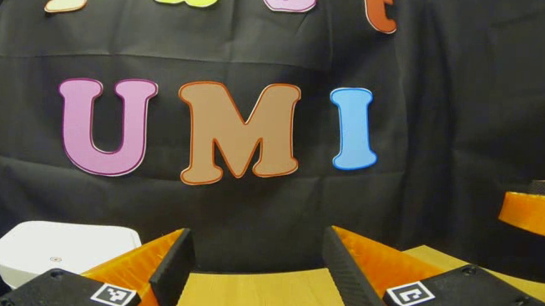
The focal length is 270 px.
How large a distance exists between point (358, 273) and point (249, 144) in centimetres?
61.2

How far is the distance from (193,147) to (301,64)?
40.2 cm

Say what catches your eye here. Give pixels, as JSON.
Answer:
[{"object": "white garbage bin", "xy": [62, 249]}]

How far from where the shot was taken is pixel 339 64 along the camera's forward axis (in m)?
0.74

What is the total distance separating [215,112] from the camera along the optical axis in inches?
25.88

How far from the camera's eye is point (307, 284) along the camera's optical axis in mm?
596

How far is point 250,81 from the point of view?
0.69 m

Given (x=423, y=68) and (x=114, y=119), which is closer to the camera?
(x=114, y=119)

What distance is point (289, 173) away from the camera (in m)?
0.74

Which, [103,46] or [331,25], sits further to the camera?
[331,25]

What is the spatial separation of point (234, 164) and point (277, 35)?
442mm

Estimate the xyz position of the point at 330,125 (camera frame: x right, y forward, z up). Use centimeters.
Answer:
(16.7, 74.8, 8.7)

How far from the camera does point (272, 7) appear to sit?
0.70 meters

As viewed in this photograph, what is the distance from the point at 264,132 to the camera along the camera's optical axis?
2.321 feet

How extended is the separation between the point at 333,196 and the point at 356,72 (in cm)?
43.8

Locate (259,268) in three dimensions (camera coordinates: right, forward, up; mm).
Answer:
(-37, 753, -415)

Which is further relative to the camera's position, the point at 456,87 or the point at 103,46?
the point at 456,87

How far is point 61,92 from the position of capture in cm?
55.6
